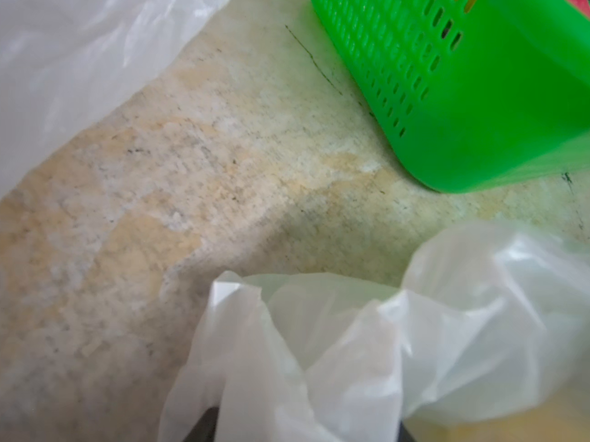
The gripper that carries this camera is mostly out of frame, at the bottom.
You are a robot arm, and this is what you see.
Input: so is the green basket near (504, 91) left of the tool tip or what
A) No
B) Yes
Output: A
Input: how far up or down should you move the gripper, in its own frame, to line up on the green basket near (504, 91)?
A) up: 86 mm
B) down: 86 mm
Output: A
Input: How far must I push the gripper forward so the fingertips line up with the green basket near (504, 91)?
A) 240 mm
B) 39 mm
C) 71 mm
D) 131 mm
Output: C
